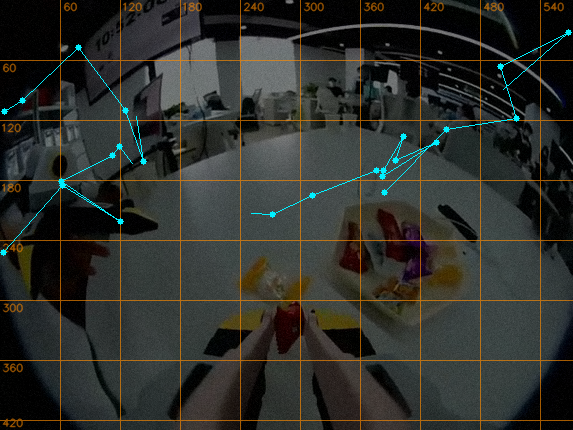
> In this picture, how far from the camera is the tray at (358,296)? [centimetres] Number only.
20.3
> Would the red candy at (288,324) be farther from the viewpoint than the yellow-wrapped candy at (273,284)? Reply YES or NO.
NO
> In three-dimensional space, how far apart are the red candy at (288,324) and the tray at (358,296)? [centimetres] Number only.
12.4
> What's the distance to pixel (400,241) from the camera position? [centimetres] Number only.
23.6
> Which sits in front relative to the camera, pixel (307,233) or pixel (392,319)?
pixel (392,319)
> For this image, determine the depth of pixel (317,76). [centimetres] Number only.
448.2
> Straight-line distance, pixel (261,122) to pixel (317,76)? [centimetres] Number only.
244.0
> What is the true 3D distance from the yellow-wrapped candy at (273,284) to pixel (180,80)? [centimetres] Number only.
478.5
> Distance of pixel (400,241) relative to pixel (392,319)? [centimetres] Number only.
11.2
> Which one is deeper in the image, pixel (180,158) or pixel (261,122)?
pixel (261,122)
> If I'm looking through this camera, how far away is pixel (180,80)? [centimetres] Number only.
278.1
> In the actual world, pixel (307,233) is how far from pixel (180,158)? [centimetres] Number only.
372.2
